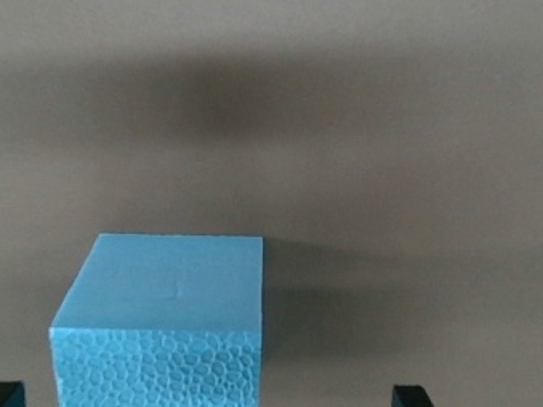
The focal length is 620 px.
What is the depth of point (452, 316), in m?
0.235
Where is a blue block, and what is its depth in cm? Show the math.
Location: (157, 324)
Opposite edges: (54, 363), (259, 367)
Size in pixels = √((259 - 54)² + (367 - 363)²) = 205 px
Physical size ≈ 5.8 cm
Distance = focal length × physical size / size in pixels = 620 × 5.8 / 205 = 17.5 cm
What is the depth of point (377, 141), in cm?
21.3
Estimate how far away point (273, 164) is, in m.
0.216
